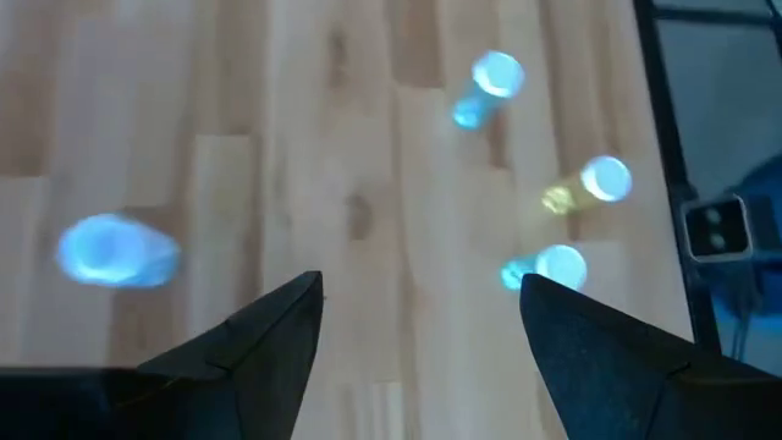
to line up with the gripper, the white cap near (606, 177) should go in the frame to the left.
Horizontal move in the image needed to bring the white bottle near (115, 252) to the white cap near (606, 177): right.
